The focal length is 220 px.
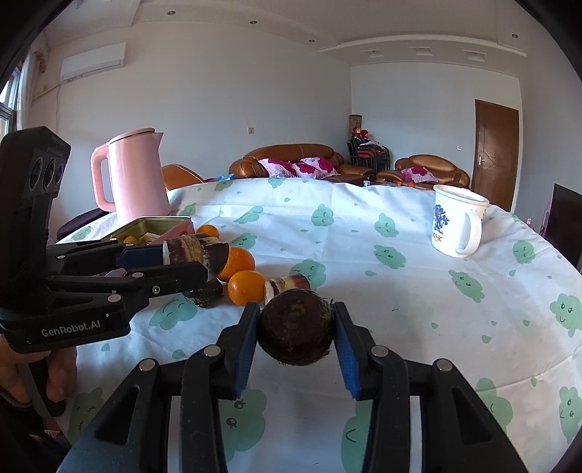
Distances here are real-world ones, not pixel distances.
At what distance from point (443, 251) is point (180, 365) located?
360 mm

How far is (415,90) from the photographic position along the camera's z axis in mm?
2900

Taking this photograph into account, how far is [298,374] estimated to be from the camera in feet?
0.474

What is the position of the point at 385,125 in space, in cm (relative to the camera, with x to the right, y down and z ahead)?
(181.2, -247.7, 364.8)

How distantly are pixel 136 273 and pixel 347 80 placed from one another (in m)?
5.247

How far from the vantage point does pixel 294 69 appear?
2778mm

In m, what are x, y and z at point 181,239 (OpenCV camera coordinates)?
(-0.078, -0.007, 0.141)

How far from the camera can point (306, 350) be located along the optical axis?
9.5cm

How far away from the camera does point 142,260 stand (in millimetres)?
144

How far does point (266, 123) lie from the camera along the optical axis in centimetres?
285.1

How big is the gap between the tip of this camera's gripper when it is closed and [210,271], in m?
0.067

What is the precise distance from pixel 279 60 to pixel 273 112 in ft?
3.192

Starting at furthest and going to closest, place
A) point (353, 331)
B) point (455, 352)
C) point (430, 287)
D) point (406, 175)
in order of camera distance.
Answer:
point (406, 175) > point (430, 287) > point (455, 352) > point (353, 331)

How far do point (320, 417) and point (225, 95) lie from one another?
10.363ft

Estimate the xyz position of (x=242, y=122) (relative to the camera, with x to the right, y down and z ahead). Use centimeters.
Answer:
(-69.6, -172.9, 259.2)

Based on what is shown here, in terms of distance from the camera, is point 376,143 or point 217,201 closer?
point 217,201

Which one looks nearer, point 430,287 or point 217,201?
point 430,287

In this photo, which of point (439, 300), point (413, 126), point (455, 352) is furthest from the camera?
point (413, 126)

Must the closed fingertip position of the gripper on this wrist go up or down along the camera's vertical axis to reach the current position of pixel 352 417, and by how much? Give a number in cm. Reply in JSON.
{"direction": "down", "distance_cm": 7.0}

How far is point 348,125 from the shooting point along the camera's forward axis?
4081 millimetres

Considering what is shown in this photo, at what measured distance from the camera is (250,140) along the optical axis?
278.4 cm

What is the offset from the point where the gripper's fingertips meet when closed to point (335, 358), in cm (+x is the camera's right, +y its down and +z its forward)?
(3.1, 4.7, 2.7)

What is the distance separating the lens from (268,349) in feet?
0.336

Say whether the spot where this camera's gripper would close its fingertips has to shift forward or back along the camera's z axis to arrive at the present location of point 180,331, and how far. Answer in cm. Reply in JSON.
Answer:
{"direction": "forward", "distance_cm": 5.1}

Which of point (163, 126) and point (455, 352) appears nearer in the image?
point (455, 352)

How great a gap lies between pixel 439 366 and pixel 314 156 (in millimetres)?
3558

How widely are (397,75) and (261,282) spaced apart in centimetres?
486.3
